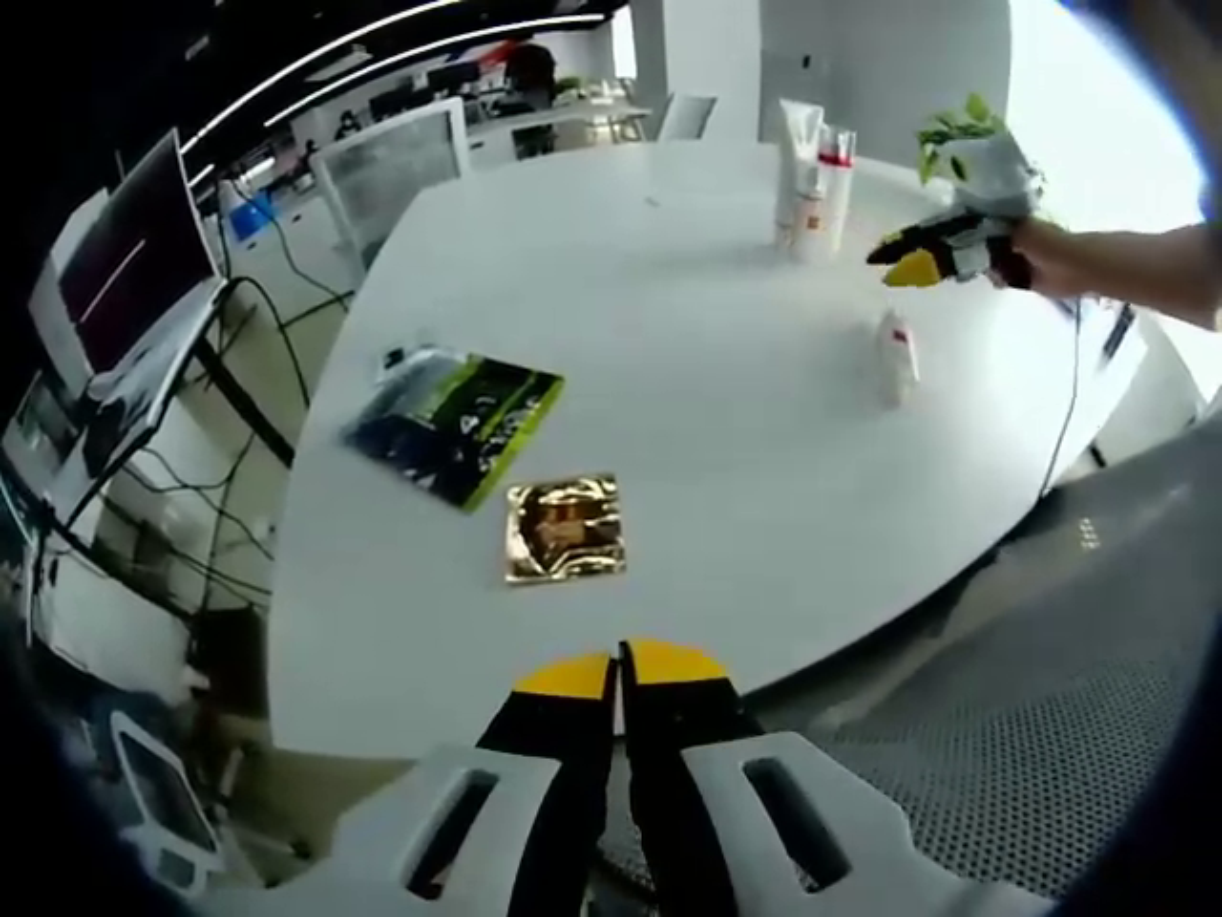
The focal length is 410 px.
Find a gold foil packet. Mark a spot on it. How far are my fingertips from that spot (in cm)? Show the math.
Where the fingertips would meet: pixel (611, 614), depth ~ 12.4 cm
Gold foil packet: pixel (562, 533), depth ~ 21.7 cm
Ahead = object depth - fingertip depth = 21.7 - 12.4 = 9.3 cm
Right of the fingertips ~ -2.9 cm
Down from the fingertips ~ -0.9 cm
Distance = sqrt(ahead**2 + right**2 + down**2) = sqrt(9.3**2 + (-2.9)**2 + (-0.9)**2) = 9.8 cm
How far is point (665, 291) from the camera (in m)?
0.352
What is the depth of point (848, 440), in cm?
23.9
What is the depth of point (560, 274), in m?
0.386
